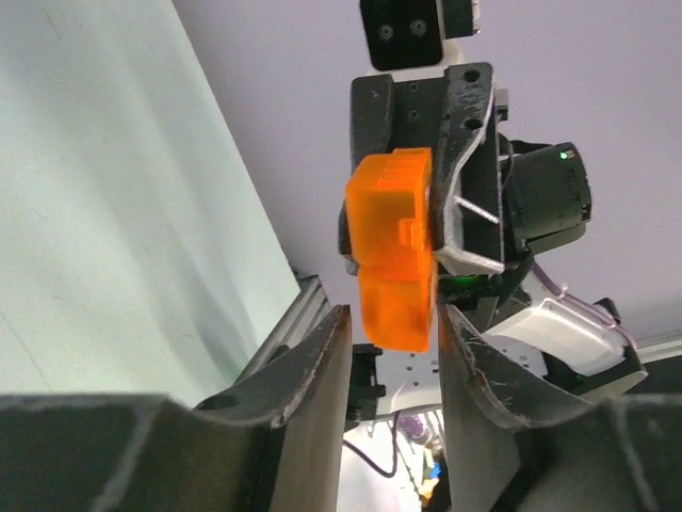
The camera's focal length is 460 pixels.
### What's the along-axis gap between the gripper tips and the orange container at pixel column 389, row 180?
15 millimeters

